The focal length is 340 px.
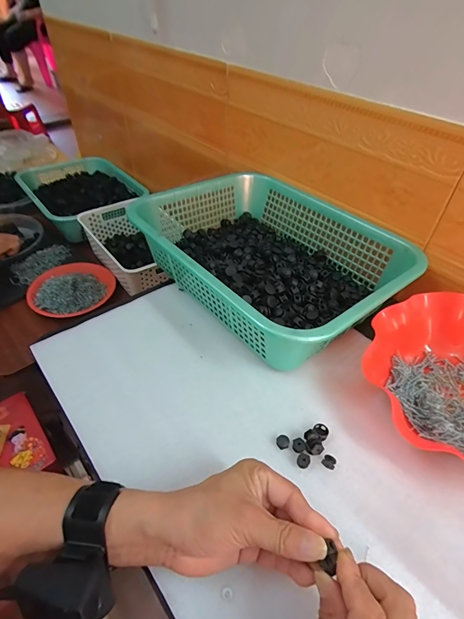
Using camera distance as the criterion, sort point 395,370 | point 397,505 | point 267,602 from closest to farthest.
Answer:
point 267,602
point 397,505
point 395,370

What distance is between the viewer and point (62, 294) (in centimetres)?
80.1

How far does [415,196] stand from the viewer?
19.23 inches

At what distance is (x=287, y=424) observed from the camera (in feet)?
1.281

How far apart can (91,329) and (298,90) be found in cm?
49.0

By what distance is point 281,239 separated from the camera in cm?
65.1

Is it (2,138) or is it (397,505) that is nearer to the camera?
(397,505)

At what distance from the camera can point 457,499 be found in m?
0.334

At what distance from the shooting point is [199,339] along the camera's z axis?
483 mm

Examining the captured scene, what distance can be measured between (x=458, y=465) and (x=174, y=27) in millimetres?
987

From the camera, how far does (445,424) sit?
36.2cm

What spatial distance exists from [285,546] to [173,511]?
87mm

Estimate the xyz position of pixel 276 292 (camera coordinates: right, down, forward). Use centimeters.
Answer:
(6.2, -2.3, 48.0)

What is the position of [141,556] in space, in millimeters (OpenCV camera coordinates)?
(-71, 193, 269)

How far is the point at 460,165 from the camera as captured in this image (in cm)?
43.0

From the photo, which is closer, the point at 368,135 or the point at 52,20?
the point at 368,135

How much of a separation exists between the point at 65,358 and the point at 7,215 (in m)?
0.868

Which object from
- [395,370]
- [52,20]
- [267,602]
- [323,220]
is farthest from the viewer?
[52,20]

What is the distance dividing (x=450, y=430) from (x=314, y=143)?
1.516ft

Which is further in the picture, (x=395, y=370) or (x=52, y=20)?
(x=52, y=20)

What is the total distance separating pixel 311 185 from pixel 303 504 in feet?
1.701

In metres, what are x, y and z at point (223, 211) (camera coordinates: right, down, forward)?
(-0.016, -0.190, 0.675)

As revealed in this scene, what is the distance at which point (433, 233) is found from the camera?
490mm
